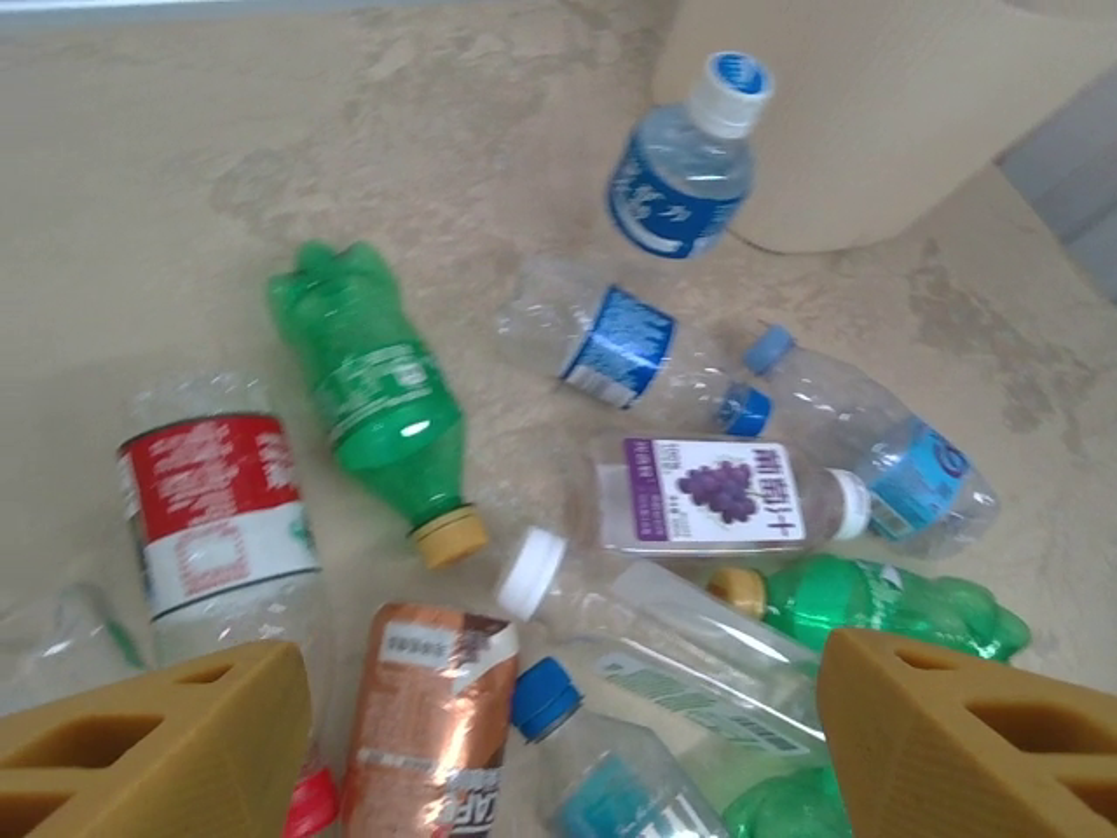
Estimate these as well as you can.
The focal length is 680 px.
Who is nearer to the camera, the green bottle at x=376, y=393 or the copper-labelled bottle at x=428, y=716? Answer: the copper-labelled bottle
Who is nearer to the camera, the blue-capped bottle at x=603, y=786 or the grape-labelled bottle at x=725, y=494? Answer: the blue-capped bottle
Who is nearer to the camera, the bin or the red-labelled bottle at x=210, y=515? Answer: the red-labelled bottle
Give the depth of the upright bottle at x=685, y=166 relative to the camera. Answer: 310 mm
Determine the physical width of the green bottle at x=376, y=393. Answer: 55 mm
